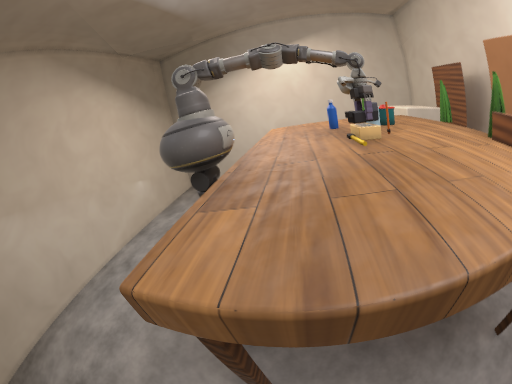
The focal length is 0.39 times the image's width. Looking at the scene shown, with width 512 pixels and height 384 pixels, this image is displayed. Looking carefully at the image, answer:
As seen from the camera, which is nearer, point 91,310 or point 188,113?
point 188,113

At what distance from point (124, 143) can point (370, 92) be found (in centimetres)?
249.9

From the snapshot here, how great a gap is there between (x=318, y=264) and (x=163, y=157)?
73.1 centimetres

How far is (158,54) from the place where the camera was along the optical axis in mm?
2315

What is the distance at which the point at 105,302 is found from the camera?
106.1 cm

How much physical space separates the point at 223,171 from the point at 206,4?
2.484m

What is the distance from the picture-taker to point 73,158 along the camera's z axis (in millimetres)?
1321

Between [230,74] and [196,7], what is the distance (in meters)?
1.217

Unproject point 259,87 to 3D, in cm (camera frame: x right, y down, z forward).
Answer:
(5.0, -150.7, 258.8)

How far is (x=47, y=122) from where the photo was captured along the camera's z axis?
992 mm

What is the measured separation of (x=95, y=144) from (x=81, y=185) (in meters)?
0.479

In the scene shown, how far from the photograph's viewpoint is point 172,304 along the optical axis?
167mm

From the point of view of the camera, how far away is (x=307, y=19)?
2012mm

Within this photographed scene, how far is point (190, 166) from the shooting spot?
2.398 ft

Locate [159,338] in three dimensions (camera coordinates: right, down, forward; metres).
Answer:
(-0.540, 0.820, 0.803)

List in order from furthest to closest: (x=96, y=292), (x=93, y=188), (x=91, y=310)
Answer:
(x=93, y=188)
(x=96, y=292)
(x=91, y=310)

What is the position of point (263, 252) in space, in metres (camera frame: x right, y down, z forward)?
(0.008, 0.068, 0.217)

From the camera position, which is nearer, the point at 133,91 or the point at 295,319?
the point at 295,319

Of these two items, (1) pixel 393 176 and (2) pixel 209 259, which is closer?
(2) pixel 209 259

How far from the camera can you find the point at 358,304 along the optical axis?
0.412ft

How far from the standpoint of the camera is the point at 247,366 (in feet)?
1.114

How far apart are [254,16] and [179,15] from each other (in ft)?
3.324

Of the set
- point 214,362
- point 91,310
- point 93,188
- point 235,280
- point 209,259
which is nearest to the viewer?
point 235,280
